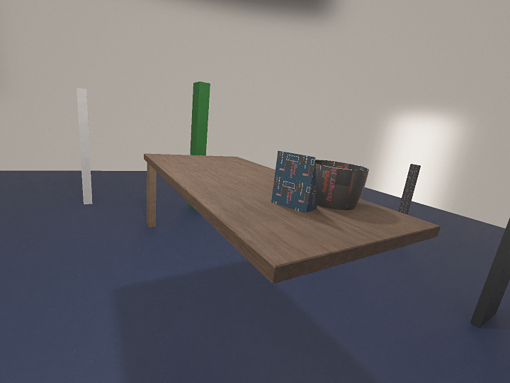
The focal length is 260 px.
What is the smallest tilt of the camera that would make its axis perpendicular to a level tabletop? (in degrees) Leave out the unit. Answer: 76
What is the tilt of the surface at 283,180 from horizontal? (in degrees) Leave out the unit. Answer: 90
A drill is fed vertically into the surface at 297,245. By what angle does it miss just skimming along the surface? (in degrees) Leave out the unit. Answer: 90
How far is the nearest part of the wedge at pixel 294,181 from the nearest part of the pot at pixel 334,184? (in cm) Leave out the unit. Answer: 3.0
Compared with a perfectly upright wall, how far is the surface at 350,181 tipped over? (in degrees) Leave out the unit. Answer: 3
